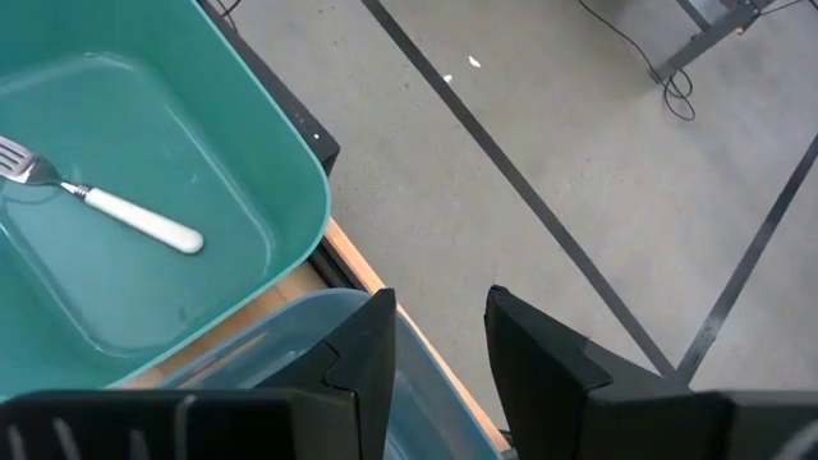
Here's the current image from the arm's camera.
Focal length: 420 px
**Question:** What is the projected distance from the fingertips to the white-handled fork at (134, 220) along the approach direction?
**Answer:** Estimated 193 millimeters.

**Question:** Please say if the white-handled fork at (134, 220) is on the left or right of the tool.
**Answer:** From what I can see, left.

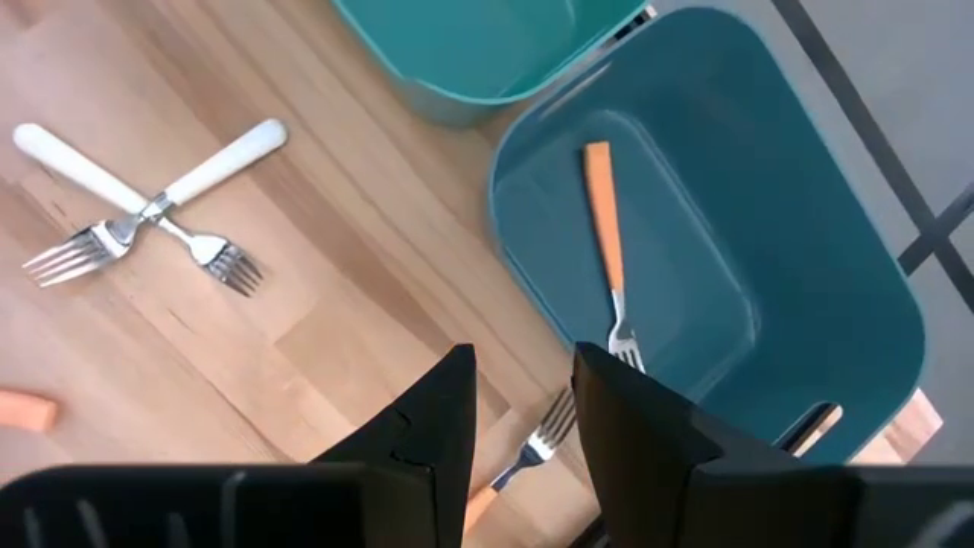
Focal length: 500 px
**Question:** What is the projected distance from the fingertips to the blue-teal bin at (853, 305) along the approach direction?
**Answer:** Estimated 202 millimeters.

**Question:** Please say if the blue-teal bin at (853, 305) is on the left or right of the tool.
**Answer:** From what I can see, right.

